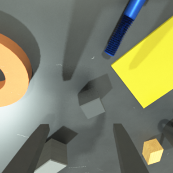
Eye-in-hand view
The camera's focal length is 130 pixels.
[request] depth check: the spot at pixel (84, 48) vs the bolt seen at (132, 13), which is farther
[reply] The spot at pixel (84, 48)
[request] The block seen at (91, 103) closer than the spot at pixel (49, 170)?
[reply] Yes
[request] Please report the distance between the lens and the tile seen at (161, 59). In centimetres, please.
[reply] ~15.8 cm
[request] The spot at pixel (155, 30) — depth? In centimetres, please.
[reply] ~13.9 cm
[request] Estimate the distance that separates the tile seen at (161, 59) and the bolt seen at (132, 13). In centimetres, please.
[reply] ~7.6 cm
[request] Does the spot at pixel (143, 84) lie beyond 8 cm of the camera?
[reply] Yes
